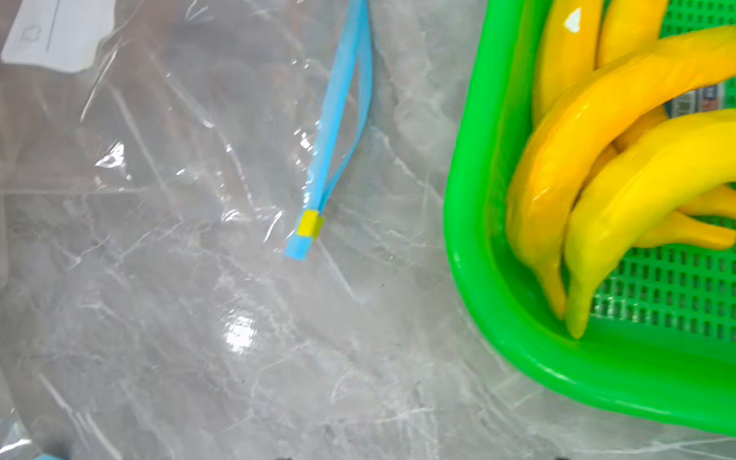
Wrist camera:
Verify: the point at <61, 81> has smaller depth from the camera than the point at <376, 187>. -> no
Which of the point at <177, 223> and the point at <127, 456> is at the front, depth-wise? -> the point at <127, 456>
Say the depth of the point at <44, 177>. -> about 13.3 inches
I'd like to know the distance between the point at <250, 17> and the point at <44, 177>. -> about 7.1 inches
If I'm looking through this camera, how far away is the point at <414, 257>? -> about 10.4 inches
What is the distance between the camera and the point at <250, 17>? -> about 13.9 inches
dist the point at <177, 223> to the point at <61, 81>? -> about 6.3 inches
